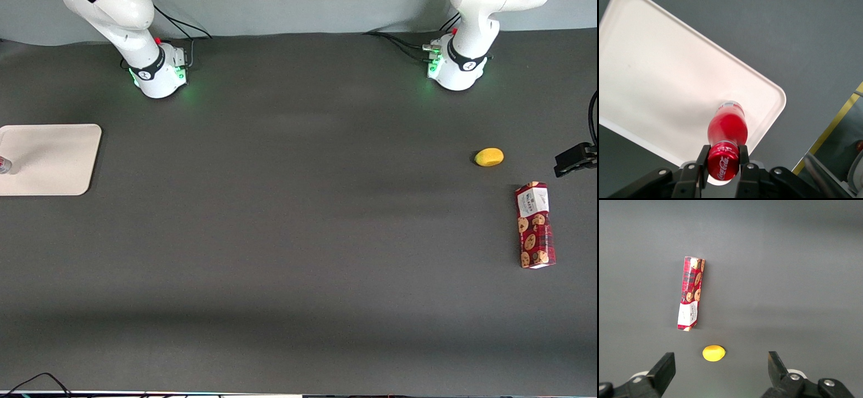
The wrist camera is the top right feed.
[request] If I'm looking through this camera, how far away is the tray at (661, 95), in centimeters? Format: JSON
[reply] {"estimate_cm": 31.2}
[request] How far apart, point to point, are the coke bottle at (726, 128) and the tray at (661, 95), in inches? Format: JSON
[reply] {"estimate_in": 7.7}
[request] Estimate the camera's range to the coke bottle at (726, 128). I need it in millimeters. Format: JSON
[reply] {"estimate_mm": 177}
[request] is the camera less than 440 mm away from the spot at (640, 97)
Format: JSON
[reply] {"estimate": true}
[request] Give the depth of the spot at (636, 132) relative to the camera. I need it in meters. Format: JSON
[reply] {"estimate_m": 0.326}
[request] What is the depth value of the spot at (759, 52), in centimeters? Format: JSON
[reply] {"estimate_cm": 30.0}
